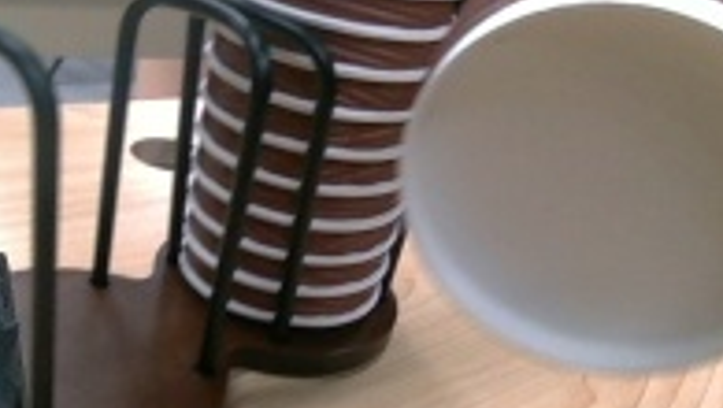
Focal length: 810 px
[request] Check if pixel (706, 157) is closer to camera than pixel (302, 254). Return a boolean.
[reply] True
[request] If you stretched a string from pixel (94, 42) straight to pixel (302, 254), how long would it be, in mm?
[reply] Best guess: 1466 mm.
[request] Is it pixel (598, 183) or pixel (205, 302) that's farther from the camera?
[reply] Looks like pixel (205, 302).
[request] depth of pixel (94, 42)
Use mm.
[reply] It's roughly 1615 mm from the lens.
